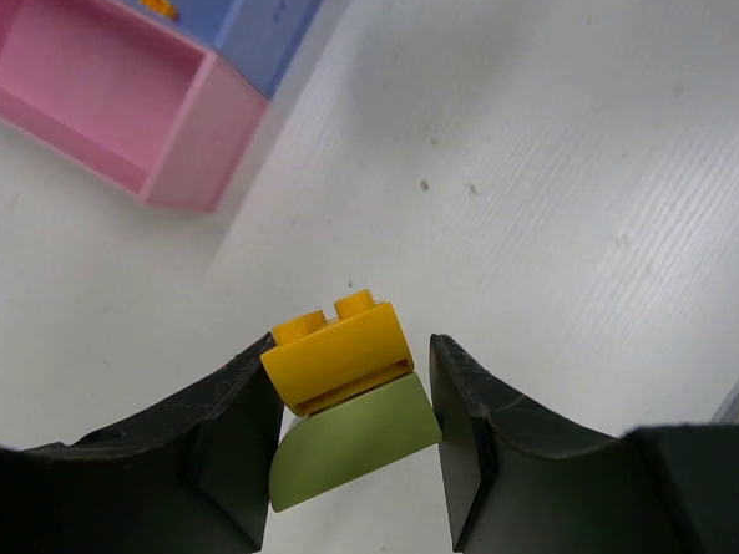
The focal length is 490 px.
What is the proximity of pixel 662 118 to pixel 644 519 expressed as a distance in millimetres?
284

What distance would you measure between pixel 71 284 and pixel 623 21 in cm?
35.4

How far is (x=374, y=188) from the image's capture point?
28.0 cm

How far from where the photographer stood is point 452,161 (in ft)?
0.90

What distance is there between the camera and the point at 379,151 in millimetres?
278

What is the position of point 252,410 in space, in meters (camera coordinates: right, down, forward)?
(-0.026, 0.029, 0.106)

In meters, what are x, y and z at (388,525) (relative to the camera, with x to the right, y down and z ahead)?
(0.011, 0.152, 0.291)

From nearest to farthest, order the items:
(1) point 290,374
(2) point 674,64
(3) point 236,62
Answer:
(1) point 290,374 < (3) point 236,62 < (2) point 674,64

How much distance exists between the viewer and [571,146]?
0.27 metres

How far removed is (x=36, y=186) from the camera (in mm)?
302

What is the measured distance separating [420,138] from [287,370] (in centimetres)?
19.6

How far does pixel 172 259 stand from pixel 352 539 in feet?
0.67

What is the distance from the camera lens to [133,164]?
287 mm

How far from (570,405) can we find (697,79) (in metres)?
0.19

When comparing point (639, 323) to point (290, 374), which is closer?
point (290, 374)

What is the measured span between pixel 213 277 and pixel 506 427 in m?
0.25

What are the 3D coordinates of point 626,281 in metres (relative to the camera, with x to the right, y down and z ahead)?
(0.143, 0.003, 0.268)

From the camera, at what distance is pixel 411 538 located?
11.40 inches

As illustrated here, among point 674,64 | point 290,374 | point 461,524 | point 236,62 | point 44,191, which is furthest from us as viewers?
point 44,191

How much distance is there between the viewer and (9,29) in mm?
293

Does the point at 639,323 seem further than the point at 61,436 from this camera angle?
No

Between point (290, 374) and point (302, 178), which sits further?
point (302, 178)

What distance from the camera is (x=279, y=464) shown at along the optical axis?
117 mm
